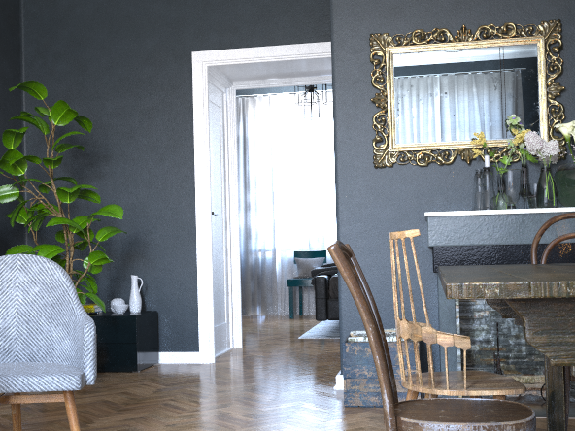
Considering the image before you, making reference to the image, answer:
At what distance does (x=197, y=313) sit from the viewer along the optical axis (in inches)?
247

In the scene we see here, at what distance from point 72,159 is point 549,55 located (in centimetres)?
351

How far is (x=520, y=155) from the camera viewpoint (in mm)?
4799

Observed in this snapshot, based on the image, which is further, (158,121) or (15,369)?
(158,121)

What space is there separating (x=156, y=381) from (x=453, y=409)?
3540 mm

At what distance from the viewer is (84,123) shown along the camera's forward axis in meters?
5.53

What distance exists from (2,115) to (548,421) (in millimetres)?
4637

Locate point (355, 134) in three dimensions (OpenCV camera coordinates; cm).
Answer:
(39, -47, 499)

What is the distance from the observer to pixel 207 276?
623 cm

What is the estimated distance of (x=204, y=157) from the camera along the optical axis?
6262mm

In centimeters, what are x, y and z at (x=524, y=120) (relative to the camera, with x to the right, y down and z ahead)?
(131, -52, 482)

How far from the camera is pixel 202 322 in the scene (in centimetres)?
622

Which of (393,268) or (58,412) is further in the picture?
(58,412)

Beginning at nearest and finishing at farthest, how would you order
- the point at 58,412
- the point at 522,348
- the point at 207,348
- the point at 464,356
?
the point at 464,356 → the point at 58,412 → the point at 522,348 → the point at 207,348

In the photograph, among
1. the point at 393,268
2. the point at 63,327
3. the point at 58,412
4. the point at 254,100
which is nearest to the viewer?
the point at 393,268

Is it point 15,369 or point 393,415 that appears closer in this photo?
point 393,415

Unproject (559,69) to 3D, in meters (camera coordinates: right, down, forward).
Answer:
(1.49, -0.80, 4.79)

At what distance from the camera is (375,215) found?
4948 mm

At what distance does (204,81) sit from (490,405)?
14.9 feet

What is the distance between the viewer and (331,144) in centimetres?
1077

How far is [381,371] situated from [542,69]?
3250 mm

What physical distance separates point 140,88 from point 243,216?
182 inches

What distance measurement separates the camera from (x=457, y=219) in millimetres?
4282
